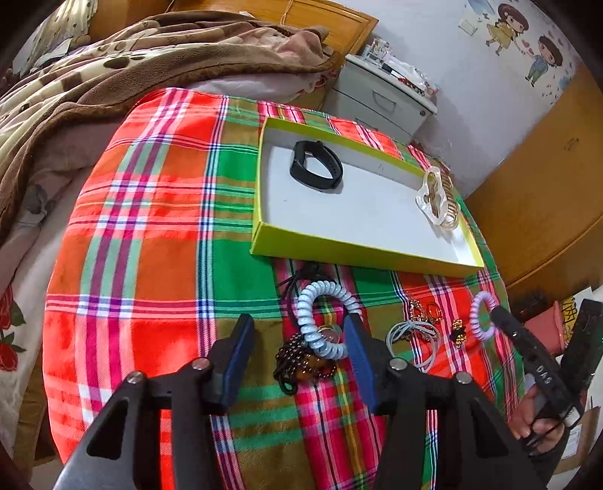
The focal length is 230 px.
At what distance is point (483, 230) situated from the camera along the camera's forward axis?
936mm

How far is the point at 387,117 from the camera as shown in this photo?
2.401ft

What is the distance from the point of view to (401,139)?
776 millimetres

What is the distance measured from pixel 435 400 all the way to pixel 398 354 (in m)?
0.108

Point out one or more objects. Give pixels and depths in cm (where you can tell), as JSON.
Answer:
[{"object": "yellow-green box", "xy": [339, 248], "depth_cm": 15.6}, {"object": "black band", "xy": [315, 169]}, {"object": "blue spiral hair tie", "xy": [324, 313]}, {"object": "brown blanket", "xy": [112, 75]}, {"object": "dark bead bracelet", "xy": [302, 363]}]

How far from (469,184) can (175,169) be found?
1.565 m

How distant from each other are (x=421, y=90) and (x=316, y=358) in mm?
1066

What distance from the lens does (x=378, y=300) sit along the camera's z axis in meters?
0.179

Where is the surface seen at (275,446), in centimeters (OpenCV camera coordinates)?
(-1.3, 11.0, 10.3)

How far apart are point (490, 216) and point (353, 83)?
37.47 inches

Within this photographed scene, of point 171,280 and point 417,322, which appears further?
point 417,322

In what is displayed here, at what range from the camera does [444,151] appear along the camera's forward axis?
1.054 meters

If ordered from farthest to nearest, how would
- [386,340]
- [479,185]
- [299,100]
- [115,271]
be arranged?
[479,185], [299,100], [386,340], [115,271]

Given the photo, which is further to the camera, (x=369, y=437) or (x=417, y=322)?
(x=417, y=322)

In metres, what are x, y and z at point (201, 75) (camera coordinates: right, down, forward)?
(-0.184, -0.351, 0.310)

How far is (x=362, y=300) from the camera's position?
0.175m

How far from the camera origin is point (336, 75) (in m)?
0.685

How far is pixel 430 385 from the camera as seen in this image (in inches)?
2.59
